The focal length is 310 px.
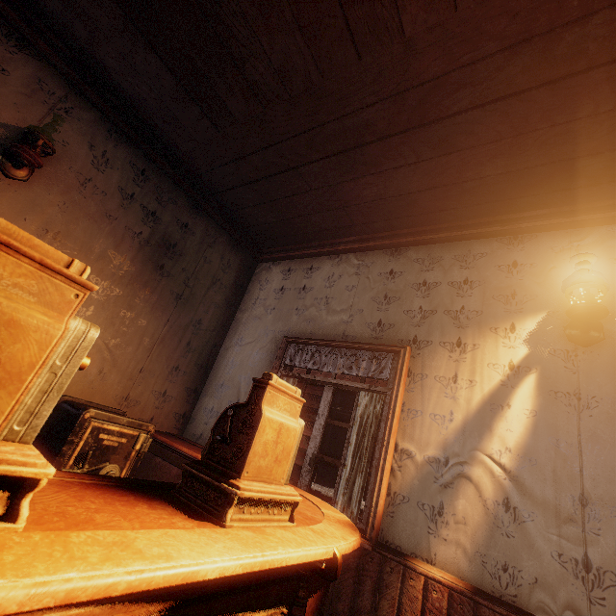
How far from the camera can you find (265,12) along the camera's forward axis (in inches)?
86.7

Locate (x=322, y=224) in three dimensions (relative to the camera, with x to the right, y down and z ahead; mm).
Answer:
(197, -1098, 4062)

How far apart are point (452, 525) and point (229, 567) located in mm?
1993

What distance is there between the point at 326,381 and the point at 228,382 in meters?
1.51

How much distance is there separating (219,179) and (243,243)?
3.40ft

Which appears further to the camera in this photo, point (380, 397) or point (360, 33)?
point (380, 397)

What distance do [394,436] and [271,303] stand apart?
2.47 m

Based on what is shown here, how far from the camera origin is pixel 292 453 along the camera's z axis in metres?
1.54

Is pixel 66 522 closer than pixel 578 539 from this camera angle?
Yes

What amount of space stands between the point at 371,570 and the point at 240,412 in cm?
183

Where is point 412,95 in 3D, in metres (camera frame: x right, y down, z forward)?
(0.81, -1.65, 2.39)

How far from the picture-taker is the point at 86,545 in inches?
27.6

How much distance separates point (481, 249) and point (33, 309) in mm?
3466

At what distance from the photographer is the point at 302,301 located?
4109mm

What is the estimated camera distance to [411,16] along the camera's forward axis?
1990 mm

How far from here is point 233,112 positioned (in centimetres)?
299

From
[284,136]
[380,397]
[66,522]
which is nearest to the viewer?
[66,522]

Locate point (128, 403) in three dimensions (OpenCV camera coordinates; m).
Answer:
(-2.03, 1.08, 3.47)

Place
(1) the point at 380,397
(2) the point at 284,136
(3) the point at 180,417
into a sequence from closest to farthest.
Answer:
1. (1) the point at 380,397
2. (2) the point at 284,136
3. (3) the point at 180,417

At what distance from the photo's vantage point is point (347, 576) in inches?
91.4

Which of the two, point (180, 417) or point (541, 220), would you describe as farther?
point (180, 417)

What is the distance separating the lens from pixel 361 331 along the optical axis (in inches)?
134

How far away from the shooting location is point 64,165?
9.80 ft
